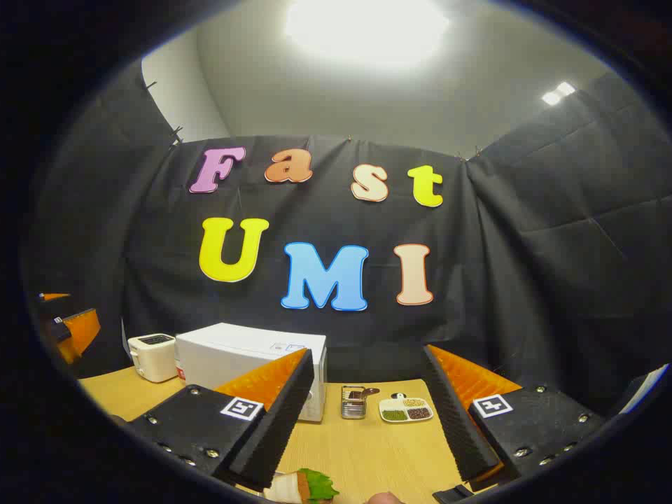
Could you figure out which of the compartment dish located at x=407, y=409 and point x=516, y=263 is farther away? Point x=516, y=263
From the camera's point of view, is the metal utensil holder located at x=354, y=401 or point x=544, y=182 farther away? Point x=544, y=182
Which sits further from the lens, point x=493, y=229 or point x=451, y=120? Point x=451, y=120
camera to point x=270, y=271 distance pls Around 90 centimeters
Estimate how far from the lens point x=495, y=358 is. Around 69 centimeters
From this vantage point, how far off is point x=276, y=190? Around 100 centimeters
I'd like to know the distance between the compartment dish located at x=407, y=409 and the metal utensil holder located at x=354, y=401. Around 17 centimeters
